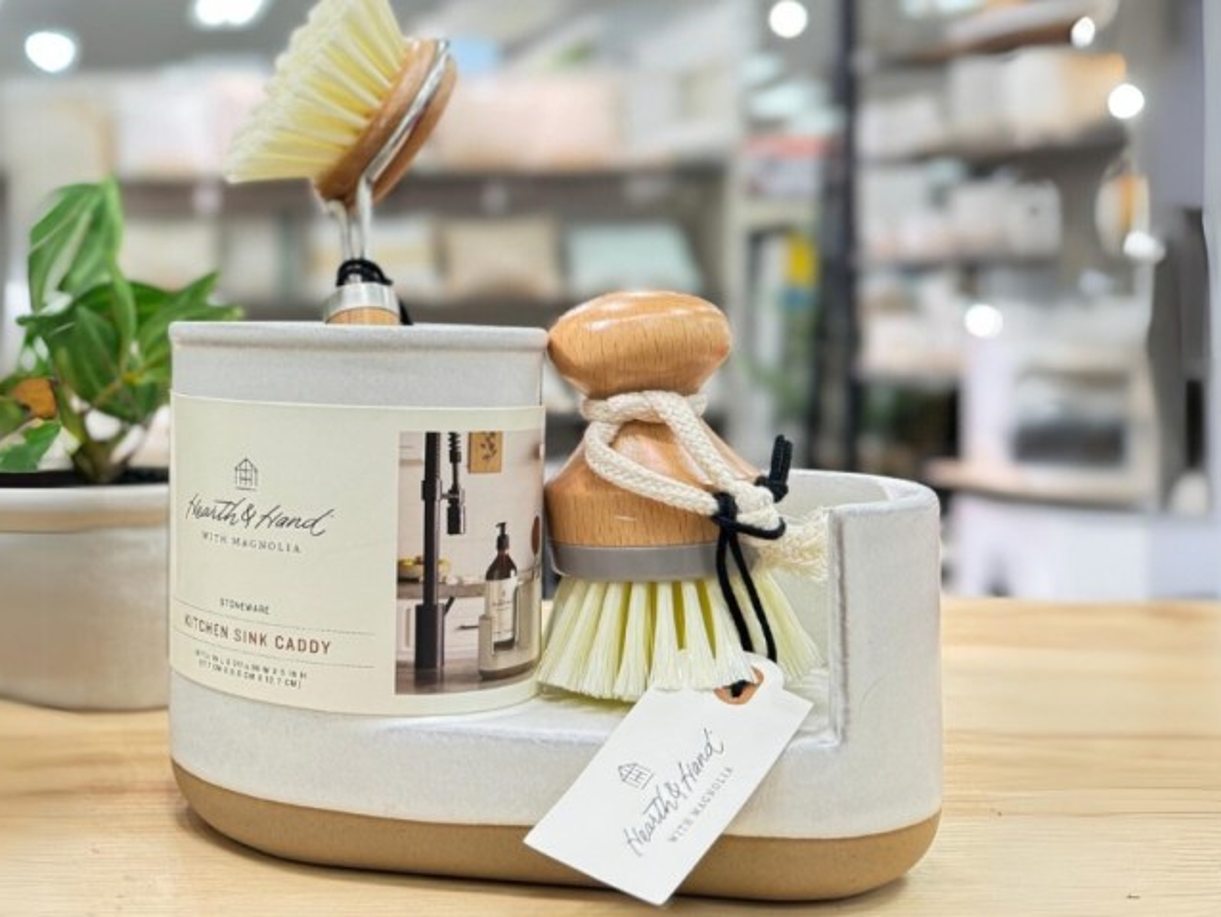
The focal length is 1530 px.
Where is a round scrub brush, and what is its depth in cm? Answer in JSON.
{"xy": [657, 512], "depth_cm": 37.2}
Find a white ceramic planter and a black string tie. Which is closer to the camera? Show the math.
White ceramic planter: at (16, 588), depth ~ 47.8 cm
Black string tie: at (737, 558), depth ~ 37.3 cm
Depths: 37.3 < 47.8
Closer to the camera: black string tie
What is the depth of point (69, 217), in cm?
51.8
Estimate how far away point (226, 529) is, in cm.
36.5
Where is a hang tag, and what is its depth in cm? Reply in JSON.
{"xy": [670, 783], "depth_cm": 35.1}
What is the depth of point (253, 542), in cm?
36.0
